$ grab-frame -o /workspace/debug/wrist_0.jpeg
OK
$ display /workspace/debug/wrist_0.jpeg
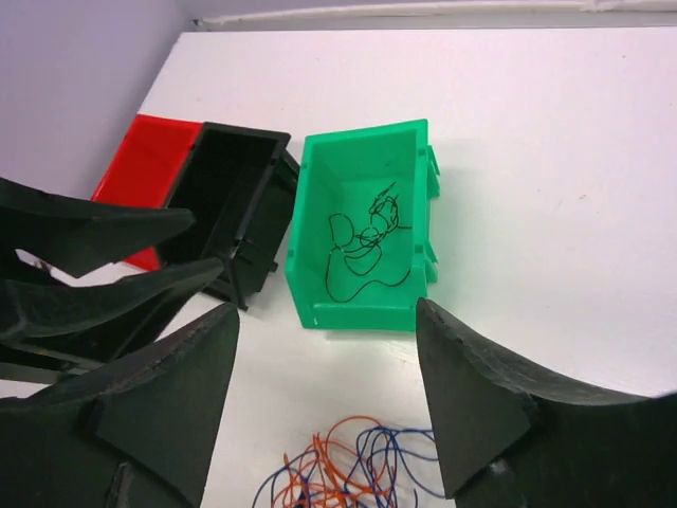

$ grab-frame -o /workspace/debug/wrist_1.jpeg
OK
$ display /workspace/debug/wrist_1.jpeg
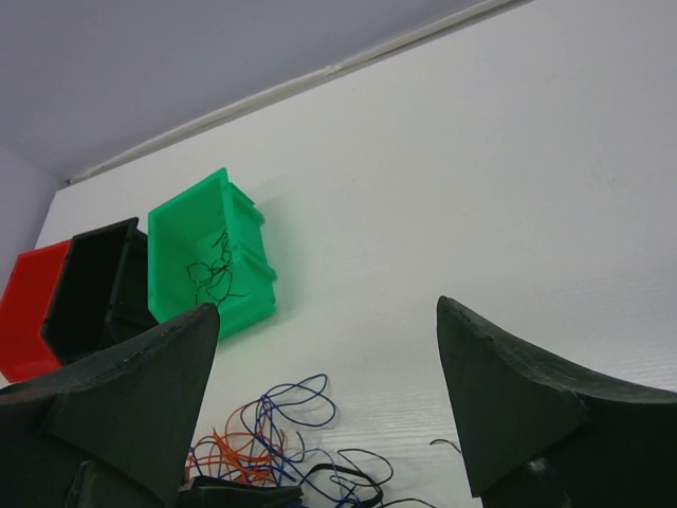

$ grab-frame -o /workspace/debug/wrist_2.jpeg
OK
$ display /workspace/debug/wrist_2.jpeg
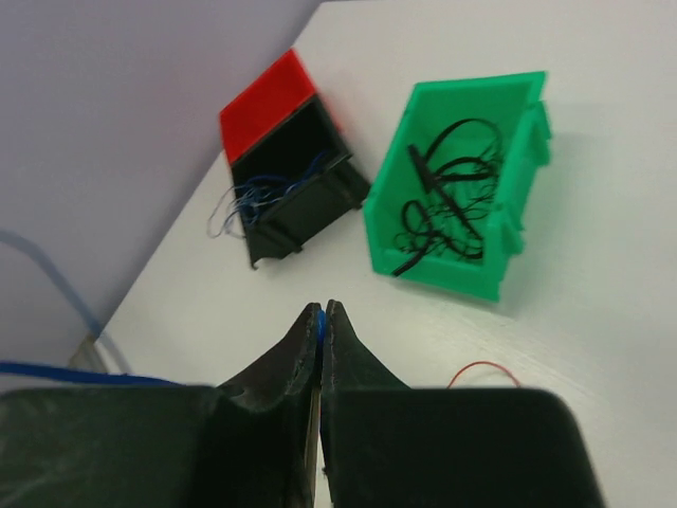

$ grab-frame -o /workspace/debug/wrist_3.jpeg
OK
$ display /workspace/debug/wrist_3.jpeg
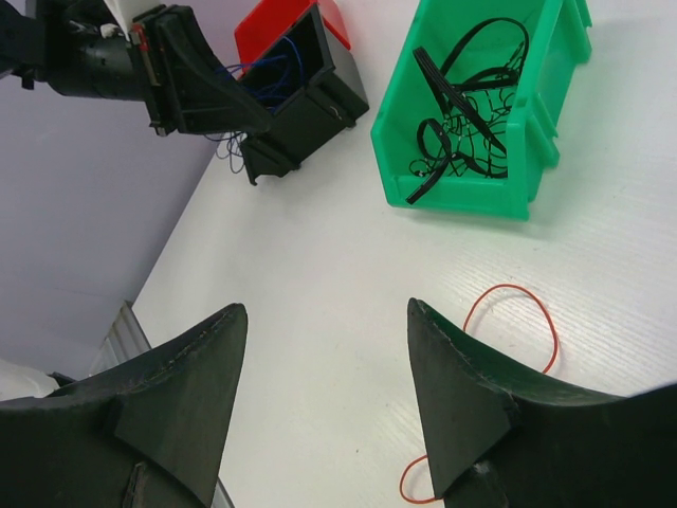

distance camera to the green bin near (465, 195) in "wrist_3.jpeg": 12 in.
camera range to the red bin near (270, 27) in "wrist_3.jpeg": 23 in.
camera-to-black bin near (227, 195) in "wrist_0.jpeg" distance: 20 in.
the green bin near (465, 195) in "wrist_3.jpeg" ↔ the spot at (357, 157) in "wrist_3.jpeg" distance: 7 in.
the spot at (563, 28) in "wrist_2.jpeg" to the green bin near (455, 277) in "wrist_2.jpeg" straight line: 12 in.
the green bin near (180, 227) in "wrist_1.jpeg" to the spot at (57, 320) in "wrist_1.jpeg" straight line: 7 in.
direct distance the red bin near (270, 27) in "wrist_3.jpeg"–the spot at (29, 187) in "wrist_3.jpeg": 16 in.
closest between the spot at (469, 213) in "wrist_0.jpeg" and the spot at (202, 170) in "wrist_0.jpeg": The spot at (469, 213) in "wrist_0.jpeg".
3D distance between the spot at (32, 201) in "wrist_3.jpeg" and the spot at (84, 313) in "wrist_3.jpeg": 8 in.
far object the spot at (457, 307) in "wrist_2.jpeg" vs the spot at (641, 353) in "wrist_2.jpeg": The spot at (457, 307) in "wrist_2.jpeg".
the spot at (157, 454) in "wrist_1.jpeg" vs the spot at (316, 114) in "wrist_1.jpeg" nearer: The spot at (157, 454) in "wrist_1.jpeg".
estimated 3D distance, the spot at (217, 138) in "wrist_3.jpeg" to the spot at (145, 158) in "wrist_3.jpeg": 5 in.
